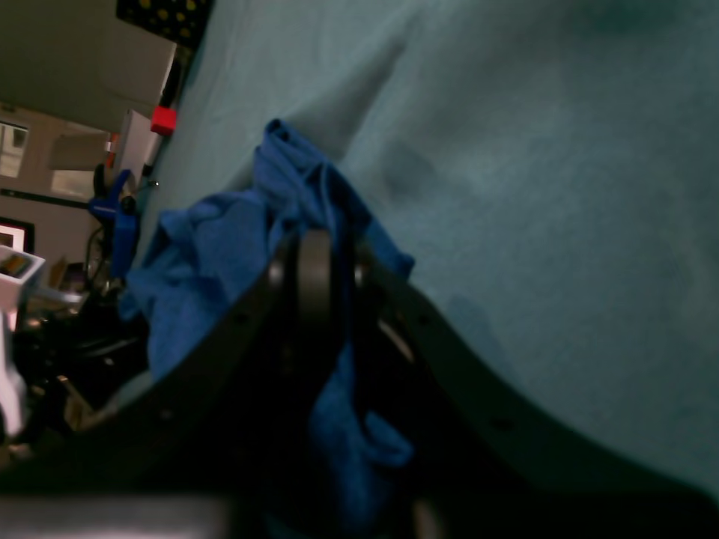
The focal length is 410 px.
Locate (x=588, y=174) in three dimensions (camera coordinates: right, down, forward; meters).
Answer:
(0.064, -0.026, 0.118)

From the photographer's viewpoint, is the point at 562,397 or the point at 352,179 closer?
the point at 562,397

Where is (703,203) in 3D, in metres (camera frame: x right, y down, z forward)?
(0.078, -0.015, 0.098)

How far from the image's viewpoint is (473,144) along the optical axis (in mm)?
151

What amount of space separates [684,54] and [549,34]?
4.1 cm

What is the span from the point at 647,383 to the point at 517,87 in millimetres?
98

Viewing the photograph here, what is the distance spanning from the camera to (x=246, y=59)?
358mm

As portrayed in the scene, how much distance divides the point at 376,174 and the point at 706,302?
130 mm

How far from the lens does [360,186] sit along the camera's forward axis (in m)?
0.199

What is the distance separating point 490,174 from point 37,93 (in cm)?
89.2

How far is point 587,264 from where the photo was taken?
4.51 inches

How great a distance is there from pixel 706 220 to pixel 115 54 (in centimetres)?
87.0

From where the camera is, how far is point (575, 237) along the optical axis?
11.8 cm

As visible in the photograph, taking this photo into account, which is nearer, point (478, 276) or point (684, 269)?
point (684, 269)

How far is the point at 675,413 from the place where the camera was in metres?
0.096

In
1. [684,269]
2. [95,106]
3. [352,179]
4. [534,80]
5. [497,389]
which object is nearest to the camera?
[497,389]

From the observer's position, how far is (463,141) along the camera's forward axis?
0.508ft

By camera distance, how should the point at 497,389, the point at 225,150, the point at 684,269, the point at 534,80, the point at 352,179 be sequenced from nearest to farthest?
the point at 497,389 → the point at 684,269 → the point at 534,80 → the point at 352,179 → the point at 225,150

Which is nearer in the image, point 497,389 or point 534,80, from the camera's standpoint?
point 497,389

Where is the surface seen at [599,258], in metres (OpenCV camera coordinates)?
(0.063, -0.003, 0.112)

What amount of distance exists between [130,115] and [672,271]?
907 mm

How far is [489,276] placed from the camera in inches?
5.41

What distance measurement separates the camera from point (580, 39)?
12.5cm
